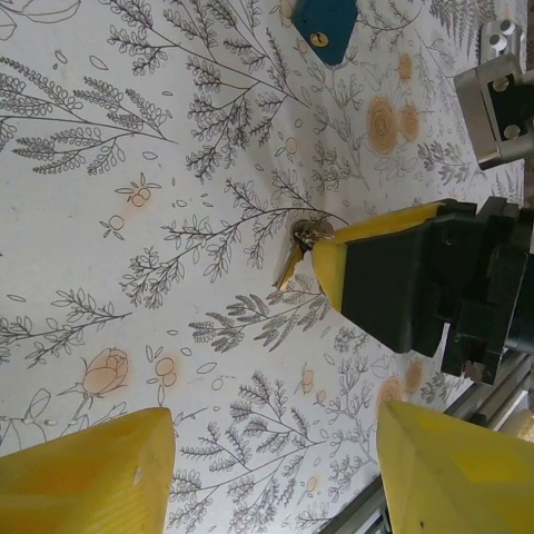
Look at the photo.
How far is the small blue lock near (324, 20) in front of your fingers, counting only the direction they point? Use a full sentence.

In the gripper's forward direction, the gap from the tips to the small blue lock near (324, 20) measures 7.5 inches.

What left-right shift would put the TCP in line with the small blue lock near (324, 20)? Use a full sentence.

With respect to the gripper tips, the lateral displacement of the small blue lock near (324, 20) is 1.1 inches to the right.

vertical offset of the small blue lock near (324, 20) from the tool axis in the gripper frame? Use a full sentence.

The up/down offset of the small blue lock near (324, 20) from the tool axis, in the gripper frame, is 3.5 inches up.

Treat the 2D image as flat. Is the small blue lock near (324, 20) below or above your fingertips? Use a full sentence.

The small blue lock near (324, 20) appears above the fingertips in the 2D image.

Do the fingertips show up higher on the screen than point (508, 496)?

Yes.

